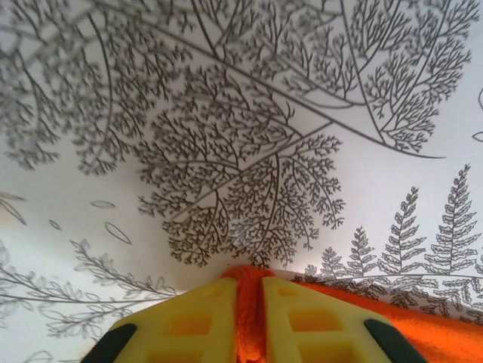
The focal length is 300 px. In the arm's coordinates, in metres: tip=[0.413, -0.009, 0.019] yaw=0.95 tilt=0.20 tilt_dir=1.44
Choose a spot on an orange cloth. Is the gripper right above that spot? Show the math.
Orange cloth: pixel (443, 339)
Spot straight below the gripper: (249, 289)
Error right in the image ~ 0.077 m
Error up in the image ~ -0.035 m
Image right, in the arm's axes = (cos(yaw), sin(yaw)) = (cos(0.95), sin(0.95)) = (0.582, 0.813)
Image up, in the arm's axes = (-sin(yaw), cos(yaw)) = (-0.813, 0.582)
Move = error right * image right + error up * image up = 0.077 * (0.582, 0.813) + (-0.035) * (-0.813, 0.582) = (0.073, 0.042) m
Target = tip + move = (0.413, -0.009) + (0.073, 0.042) = (0.486, 0.033) m
Distance to move = sqrt(0.073**2 + 0.042**2) = 0.084 m
Lined up (within 0.02 m)? 0.084 >= 0.02, so no
